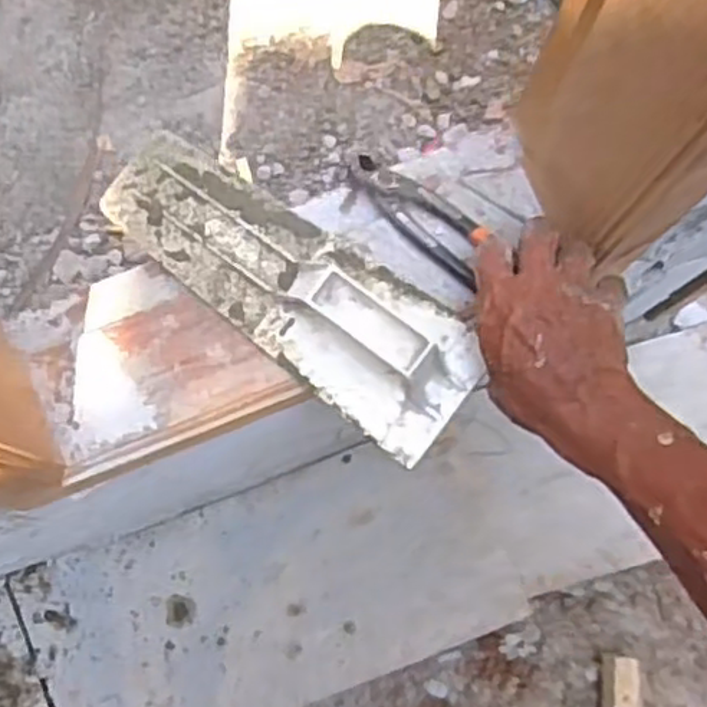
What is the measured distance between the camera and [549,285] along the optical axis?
58.8cm

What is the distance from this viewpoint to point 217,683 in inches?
45.95

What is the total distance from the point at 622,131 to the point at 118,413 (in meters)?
0.373

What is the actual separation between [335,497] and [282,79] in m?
0.633

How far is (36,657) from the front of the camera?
115.5cm

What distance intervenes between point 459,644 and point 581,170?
2.756ft

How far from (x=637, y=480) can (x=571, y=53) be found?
0.261 metres

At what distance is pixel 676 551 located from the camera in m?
0.450

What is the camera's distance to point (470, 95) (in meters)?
1.371

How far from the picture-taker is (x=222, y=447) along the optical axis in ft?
3.900

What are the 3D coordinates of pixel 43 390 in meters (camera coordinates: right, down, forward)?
(-0.228, 0.029, 0.630)

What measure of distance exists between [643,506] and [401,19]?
3.602 feet

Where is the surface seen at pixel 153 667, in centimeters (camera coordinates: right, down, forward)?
(-28.1, 44.0, 116.5)

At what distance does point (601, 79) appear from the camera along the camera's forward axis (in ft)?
1.750

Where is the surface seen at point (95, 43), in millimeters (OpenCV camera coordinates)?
(-399, -461, 1385)

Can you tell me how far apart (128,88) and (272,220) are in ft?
2.689

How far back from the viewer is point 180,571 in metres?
1.186

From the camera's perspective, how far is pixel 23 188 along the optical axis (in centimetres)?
133.2
